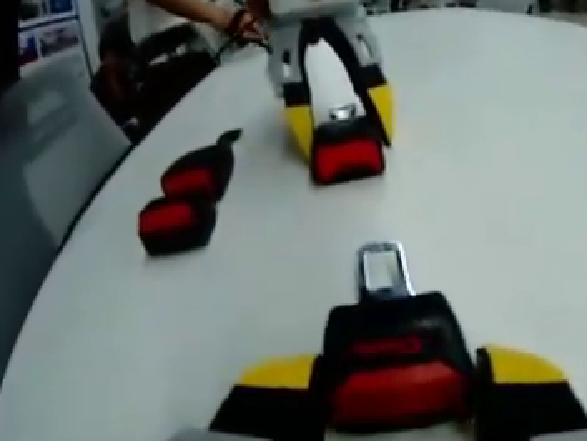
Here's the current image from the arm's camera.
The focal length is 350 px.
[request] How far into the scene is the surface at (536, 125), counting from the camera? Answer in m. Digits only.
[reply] 0.242
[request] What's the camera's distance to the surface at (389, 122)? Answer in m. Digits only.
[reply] 0.257
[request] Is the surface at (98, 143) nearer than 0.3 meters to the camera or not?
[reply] no
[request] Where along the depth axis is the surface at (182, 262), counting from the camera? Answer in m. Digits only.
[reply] 0.222
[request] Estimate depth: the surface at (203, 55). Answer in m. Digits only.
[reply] 1.157
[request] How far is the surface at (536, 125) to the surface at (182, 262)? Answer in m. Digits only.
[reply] 0.302
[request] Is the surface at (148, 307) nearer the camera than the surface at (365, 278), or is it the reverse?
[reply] surface at (365, 278)
